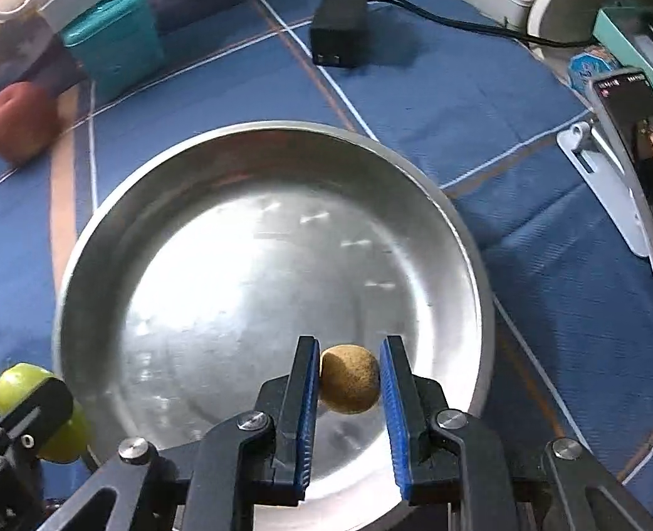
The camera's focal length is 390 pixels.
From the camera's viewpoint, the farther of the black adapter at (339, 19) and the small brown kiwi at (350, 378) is the black adapter.
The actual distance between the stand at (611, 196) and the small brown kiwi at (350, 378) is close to 0.234 meters.
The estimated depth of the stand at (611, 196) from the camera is 0.216 meters.
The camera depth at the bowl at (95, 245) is 0.205 meters.
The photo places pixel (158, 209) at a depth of 0.227 meters.
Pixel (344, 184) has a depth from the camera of 0.225 meters.
